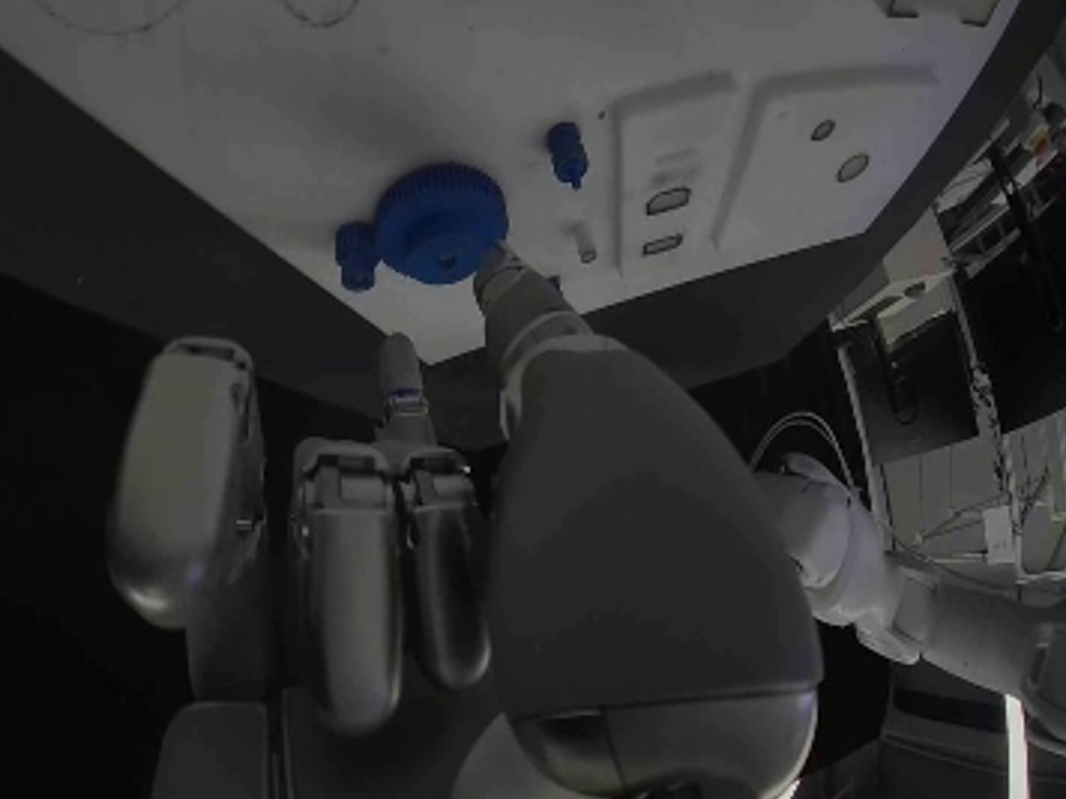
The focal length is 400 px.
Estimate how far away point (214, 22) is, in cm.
7.9
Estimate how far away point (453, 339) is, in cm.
30.2
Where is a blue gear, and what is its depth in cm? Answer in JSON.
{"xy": [438, 222], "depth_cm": 16.0}
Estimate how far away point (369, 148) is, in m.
0.137
